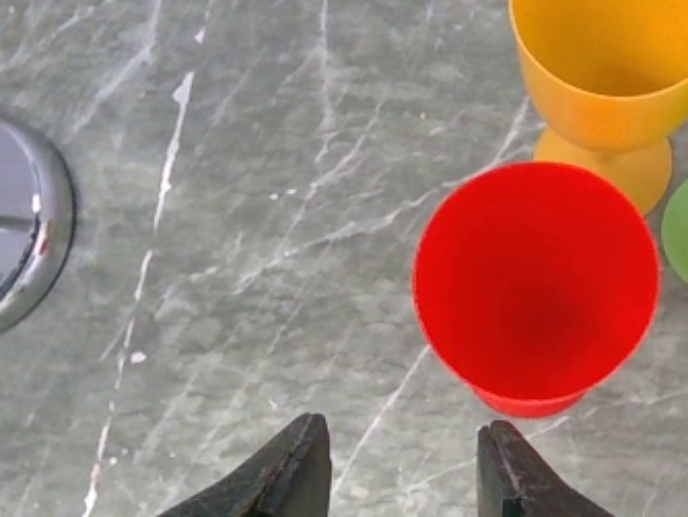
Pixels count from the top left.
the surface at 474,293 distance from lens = 327 mm
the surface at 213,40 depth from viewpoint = 519 mm
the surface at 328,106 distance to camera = 489 mm
